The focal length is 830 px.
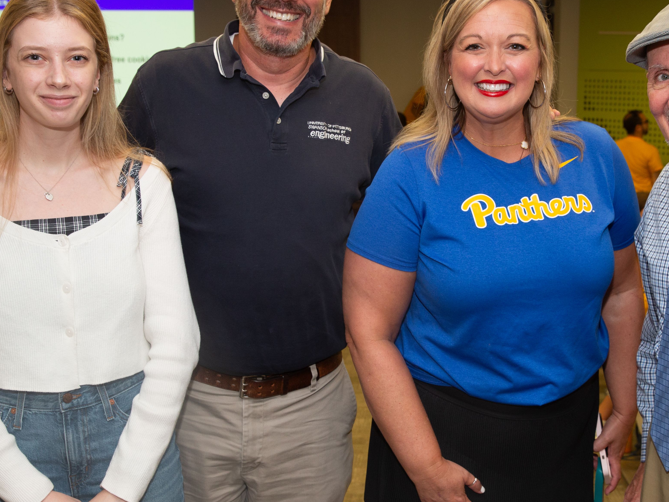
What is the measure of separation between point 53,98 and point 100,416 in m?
0.59

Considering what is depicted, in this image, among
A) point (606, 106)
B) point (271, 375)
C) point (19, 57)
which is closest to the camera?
point (19, 57)

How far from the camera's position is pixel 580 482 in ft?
5.85

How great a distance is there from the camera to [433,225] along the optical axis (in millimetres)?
1604

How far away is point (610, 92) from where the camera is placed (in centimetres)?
1167

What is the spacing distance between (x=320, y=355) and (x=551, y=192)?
68 centimetres

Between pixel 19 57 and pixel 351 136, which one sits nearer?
pixel 19 57

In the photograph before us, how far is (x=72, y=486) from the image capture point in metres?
1.60

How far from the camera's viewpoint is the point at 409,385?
1.67 meters

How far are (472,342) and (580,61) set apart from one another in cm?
1159

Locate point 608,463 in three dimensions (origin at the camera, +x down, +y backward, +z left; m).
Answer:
(0.50, -1.88, -0.64)

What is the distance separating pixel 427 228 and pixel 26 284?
73 centimetres

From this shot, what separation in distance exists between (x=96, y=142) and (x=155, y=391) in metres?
0.50

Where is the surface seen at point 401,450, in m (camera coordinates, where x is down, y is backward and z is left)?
(0.40, -1.68, -0.14)

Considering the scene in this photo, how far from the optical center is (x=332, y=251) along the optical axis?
1944mm

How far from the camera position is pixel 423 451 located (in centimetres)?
166

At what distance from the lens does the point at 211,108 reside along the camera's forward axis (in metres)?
1.96

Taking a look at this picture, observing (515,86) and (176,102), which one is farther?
(176,102)

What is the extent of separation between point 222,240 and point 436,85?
0.59m

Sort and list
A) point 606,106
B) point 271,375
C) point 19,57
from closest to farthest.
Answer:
1. point 19,57
2. point 271,375
3. point 606,106

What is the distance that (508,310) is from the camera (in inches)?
63.1

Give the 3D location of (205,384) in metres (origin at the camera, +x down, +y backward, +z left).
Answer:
(0.31, -1.98, 0.30)

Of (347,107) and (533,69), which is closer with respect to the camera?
(533,69)
